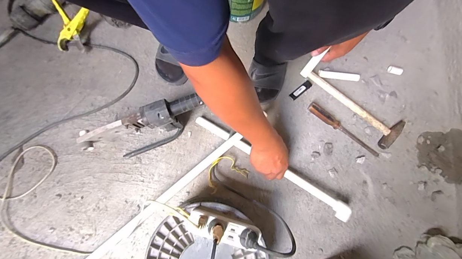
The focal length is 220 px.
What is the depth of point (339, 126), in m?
0.602
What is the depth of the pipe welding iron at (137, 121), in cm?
54.1
